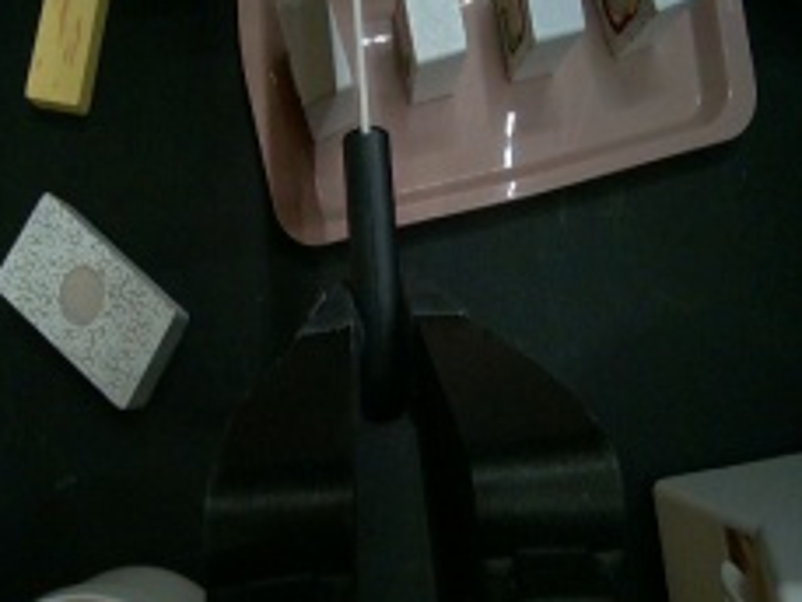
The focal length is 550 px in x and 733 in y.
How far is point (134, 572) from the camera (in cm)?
20.7
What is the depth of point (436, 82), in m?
0.231
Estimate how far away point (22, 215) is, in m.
0.249
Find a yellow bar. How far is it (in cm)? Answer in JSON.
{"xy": [71, 1], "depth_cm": 25.4}
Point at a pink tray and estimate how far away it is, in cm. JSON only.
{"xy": [502, 131], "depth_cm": 24.6}
